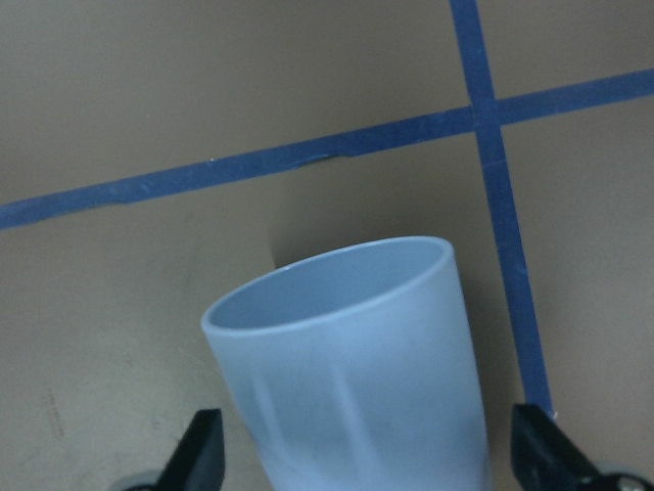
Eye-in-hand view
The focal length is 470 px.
How far does the spot at pixel (598, 201) lie from the point of view of this shot?
Options: 9.1 cm | 18.4 cm | 13.0 cm

18.4 cm

Does the spot at pixel (437, 73) sit beyond the 24 cm mark from the camera?
Options: Yes | No

No

Report the depth value at the spot at pixel (126, 24).
Options: 18.2 cm | 31.3 cm | 10.6 cm

18.2 cm

What depth does the camera see the spot at pixel (358, 104) at?
Options: 18.3 cm | 10.8 cm

18.3 cm

